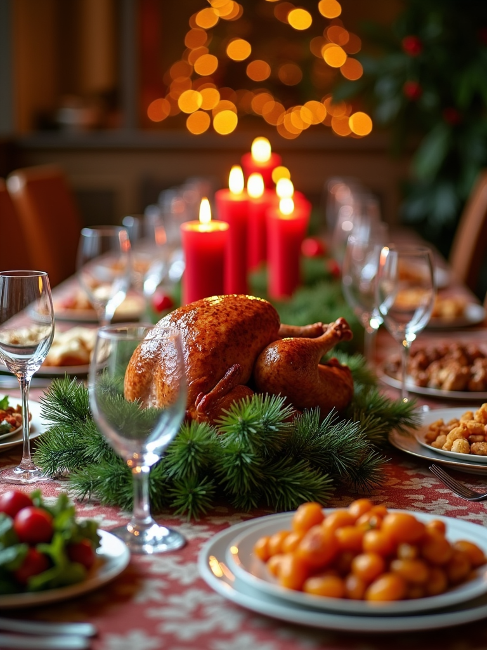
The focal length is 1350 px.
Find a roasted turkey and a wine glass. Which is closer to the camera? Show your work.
Roasted turkey: pixel (243, 359), depth ≈ 162.7 cm
Wine glass: pixel (139, 419), depth ≈ 135.8 cm
Depths: 135.8 < 162.7
Answer: wine glass
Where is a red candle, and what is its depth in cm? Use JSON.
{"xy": [237, 232], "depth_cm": 265.3}
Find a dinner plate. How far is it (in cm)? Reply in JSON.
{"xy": [90, 317], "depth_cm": 259.6}
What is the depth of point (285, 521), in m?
1.40
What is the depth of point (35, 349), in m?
1.63
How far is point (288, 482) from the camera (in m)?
1.52
